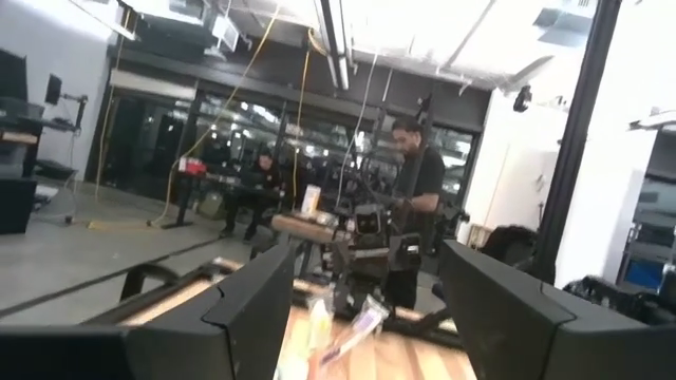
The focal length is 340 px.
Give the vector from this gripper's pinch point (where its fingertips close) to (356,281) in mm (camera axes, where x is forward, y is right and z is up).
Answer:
(655, 26, -177)

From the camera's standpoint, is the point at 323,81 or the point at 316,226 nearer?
the point at 316,226

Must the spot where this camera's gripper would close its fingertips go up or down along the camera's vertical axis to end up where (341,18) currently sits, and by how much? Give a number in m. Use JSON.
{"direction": "up", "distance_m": 1.479}

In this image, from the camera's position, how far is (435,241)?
6.720 ft

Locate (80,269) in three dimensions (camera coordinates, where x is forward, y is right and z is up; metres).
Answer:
(2.690, -2.059, -0.605)

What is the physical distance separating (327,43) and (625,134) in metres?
3.443

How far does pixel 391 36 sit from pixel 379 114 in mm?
1209

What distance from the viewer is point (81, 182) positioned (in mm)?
4833

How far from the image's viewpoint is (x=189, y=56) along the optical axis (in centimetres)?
513.8

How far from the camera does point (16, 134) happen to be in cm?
310.7

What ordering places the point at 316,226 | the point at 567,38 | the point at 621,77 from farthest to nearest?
1. the point at 621,77
2. the point at 567,38
3. the point at 316,226

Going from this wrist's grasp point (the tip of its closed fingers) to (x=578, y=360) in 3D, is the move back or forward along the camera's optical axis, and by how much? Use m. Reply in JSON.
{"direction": "back", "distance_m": 0.056}

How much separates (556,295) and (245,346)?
0.063 metres

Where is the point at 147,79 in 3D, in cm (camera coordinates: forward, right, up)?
(505.0, -286.6, 169.5)

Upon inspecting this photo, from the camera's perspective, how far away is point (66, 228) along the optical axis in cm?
352.6

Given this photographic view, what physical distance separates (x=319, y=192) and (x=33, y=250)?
2416 mm

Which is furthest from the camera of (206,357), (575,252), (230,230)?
(230,230)

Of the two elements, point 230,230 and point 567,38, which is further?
point 230,230

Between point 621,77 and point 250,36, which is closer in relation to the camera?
point 621,77

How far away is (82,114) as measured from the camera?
4.359m

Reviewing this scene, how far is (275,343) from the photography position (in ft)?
0.275

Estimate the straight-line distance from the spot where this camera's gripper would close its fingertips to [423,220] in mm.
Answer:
1977

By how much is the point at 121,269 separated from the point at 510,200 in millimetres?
4485

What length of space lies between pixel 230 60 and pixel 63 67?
2.084 meters

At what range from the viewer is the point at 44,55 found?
408.4cm

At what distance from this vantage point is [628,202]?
3.875 m

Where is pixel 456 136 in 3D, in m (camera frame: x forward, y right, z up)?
(4.904, 1.674, 0.817)
